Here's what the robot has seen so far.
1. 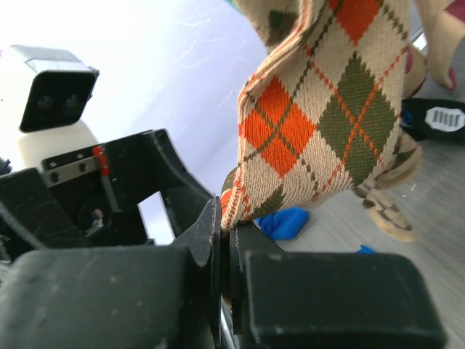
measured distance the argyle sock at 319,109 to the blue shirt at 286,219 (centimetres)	41.0
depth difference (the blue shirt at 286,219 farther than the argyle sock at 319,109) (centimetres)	39.2
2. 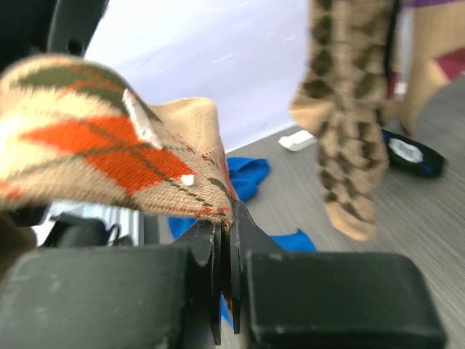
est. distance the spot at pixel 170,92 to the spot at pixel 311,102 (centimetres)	38.9
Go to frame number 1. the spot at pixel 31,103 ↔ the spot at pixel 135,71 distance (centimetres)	39.4
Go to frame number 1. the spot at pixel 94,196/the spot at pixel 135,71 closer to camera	spot at pixel 94,196
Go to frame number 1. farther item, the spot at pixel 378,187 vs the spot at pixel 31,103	spot at pixel 378,187
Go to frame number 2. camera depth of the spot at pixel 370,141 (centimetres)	28.2
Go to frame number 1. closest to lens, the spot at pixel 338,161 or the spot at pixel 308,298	spot at pixel 308,298
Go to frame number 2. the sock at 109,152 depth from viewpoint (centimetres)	9.5
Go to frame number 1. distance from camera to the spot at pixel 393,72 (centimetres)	11.3
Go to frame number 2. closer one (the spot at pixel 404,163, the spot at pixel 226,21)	spot at pixel 404,163
